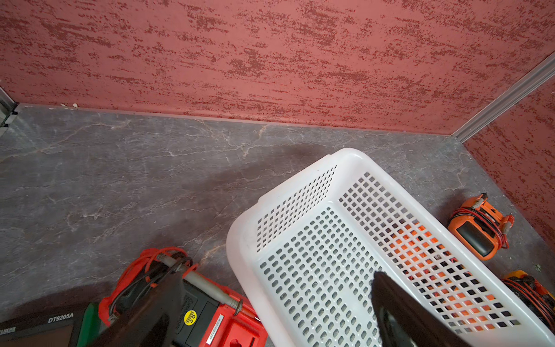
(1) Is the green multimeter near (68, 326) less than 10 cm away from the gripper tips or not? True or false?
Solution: false
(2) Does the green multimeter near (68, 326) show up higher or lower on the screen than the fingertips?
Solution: The green multimeter near (68, 326) is lower in the image.
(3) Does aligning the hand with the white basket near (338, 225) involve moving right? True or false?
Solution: true
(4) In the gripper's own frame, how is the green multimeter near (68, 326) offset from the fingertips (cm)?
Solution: You'd move 20.5 cm to the left, 12.6 cm down and 4.5 cm forward.
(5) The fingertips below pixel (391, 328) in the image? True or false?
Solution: False.
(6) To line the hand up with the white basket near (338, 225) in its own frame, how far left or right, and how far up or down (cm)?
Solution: To line the gripper up with the white basket near (338, 225) in its own frame, it should move 11.5 cm to the right and 15.6 cm down.
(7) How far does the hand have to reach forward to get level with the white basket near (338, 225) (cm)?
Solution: 21.5 cm in the pointing direction.
